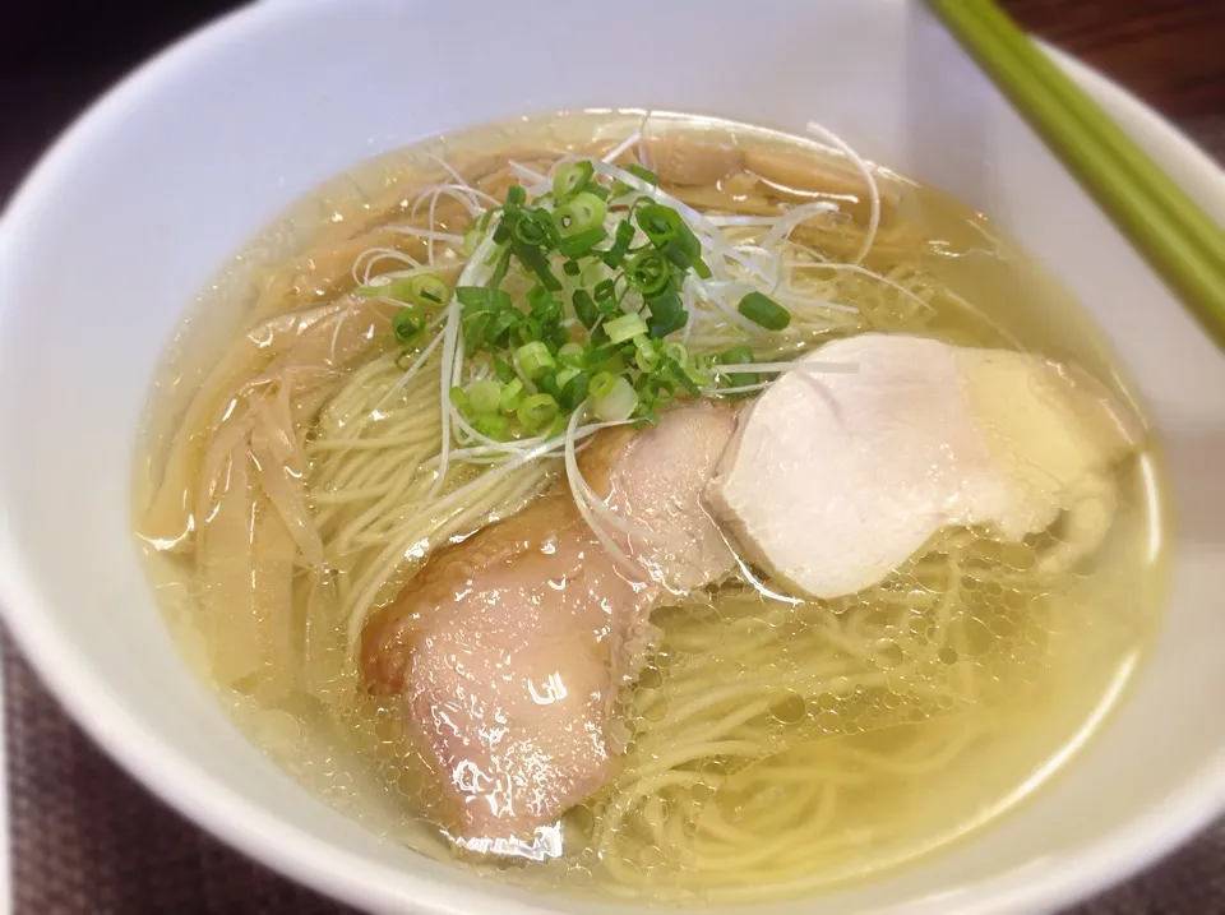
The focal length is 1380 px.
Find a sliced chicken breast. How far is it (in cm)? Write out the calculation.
Location: (914, 460)
Endpoints: (707, 490), (1128, 425)
Apparent size = sqrt((1128 - 707)**2 + (490 - 425)**2) = 426 px
True size ~ 7.1 cm
Depth = focal length * true size / apparent size = 1380 * 7.1 / 426 = 23.0 cm
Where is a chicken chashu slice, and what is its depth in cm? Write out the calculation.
Location: (545, 629)
Endpoints: (442, 813), (706, 407)
Apparent size = sqrt((706 - 442)**2 + (813 - 407)**2) = 484 px
True size ~ 7.3 cm
Depth = focal length * true size / apparent size = 1380 * 7.3 / 484 = 20.8 cm
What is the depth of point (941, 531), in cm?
22.7
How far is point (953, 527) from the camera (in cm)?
22.8
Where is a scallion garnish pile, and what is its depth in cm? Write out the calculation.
Location: (578, 305)
Endpoints: (394, 332), (785, 309)
Apparent size = sqrt((785 - 394)**2 + (332 - 309)**2) = 392 px
True size ~ 6.3 cm
Depth = focal length * true size / apparent size = 1380 * 6.3 / 392 = 22.2 cm
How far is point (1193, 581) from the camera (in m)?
0.218
